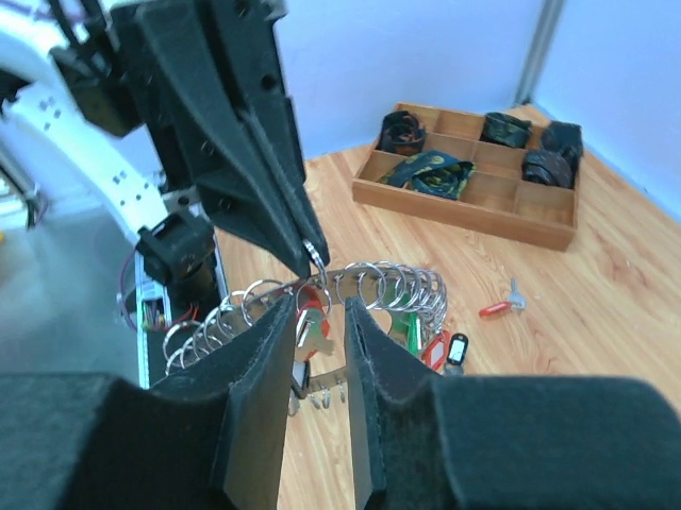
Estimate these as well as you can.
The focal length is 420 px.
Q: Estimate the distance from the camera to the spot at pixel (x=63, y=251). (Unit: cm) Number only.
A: 67.6
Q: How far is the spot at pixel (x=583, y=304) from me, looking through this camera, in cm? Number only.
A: 57.0
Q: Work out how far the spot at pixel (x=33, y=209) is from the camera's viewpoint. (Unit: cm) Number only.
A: 72.4
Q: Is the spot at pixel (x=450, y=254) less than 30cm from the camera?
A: No.
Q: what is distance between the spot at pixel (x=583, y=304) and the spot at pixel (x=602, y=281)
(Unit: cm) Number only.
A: 5.7
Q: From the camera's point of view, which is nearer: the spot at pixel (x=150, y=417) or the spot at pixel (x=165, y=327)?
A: spot at pixel (x=150, y=417)
